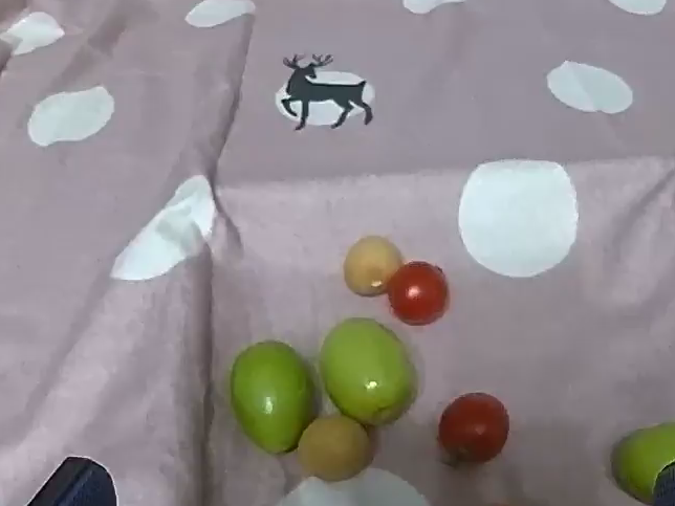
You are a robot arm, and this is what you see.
Depth check: which is nearer the camera, the oval green fruit @ column 273, row 393 or the pink polka-dot blanket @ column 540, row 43?
Closer: the oval green fruit
Would you say the oval green fruit @ column 273, row 393 is wider than 3 inches?
no
From this vantage point, how far off is the red tomato @ column 418, row 293, in inches? A rough figure will do.
The depth is 12 inches.
